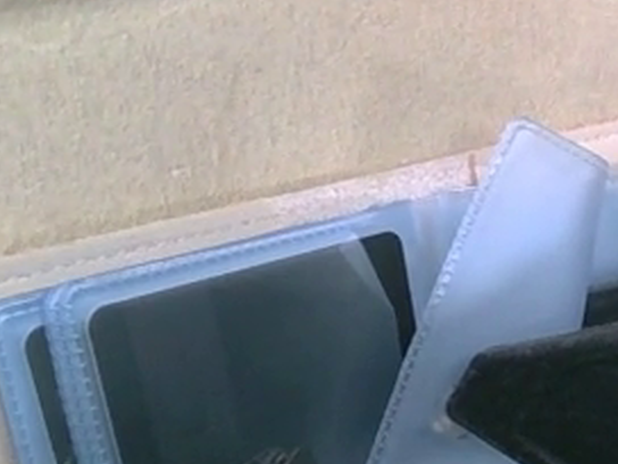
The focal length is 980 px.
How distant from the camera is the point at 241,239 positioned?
167 mm

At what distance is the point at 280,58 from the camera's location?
17.0 centimetres

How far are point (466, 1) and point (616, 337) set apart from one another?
7.6 cm

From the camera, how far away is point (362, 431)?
174 mm

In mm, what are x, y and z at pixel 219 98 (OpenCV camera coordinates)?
(-13, -21, 165)

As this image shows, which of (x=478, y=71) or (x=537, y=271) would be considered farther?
(x=478, y=71)

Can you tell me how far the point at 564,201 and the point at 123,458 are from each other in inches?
3.28

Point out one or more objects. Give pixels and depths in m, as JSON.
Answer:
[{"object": "dark panel", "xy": [246, 369], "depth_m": 0.164}]

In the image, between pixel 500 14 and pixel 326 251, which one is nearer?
pixel 326 251

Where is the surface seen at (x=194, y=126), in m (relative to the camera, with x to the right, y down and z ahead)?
(-0.017, -0.016, 0.163)

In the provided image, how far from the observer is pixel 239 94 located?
0.17 meters

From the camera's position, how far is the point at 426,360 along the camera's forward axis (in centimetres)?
16.3

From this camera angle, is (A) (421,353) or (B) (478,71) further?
(B) (478,71)

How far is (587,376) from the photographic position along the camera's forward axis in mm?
145

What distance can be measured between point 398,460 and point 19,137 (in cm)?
7.5

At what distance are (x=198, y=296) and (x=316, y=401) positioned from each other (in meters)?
0.03

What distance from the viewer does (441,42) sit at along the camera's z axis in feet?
0.60

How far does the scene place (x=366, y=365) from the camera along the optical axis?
0.17 metres
